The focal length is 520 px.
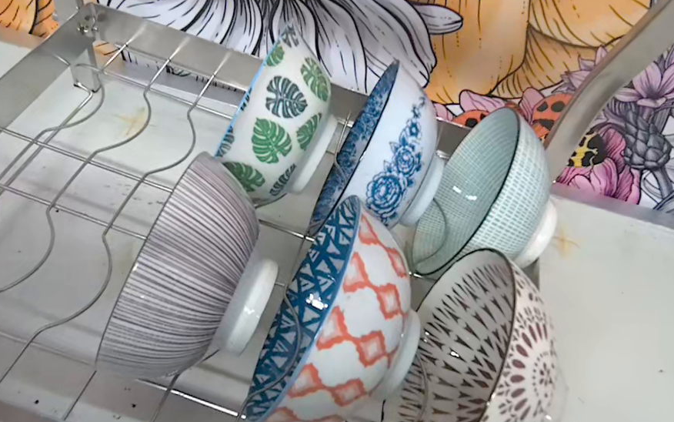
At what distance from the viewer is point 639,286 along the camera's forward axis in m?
0.42

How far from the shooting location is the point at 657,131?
470mm

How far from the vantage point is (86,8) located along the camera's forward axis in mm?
413

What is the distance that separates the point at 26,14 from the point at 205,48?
217 millimetres

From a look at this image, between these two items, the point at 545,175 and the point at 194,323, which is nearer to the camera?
the point at 194,323

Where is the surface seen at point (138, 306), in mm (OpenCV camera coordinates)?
(-81, 37, 209)

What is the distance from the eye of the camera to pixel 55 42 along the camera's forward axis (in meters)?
0.39

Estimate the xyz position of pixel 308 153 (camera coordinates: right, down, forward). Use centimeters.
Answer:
(-1.7, -3.0, 31.6)

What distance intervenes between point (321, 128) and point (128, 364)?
167 mm

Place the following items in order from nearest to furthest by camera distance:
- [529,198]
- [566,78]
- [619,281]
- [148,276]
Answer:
1. [148,276]
2. [529,198]
3. [619,281]
4. [566,78]

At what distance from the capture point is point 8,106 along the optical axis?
1.161 feet

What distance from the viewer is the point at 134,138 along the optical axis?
1.413 feet

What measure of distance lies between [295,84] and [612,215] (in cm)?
33.7

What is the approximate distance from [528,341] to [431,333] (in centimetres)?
10.1

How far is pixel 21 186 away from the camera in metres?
0.38

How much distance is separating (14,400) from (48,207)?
0.431 feet

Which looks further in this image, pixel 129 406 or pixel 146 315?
pixel 129 406

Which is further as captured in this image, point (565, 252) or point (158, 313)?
point (565, 252)

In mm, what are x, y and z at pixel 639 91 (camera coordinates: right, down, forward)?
(260, -94, 449)

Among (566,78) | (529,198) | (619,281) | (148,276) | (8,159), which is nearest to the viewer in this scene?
(148,276)

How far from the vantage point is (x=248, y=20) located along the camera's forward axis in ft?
1.55

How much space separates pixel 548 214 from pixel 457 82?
0.640 feet

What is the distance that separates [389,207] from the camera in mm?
300
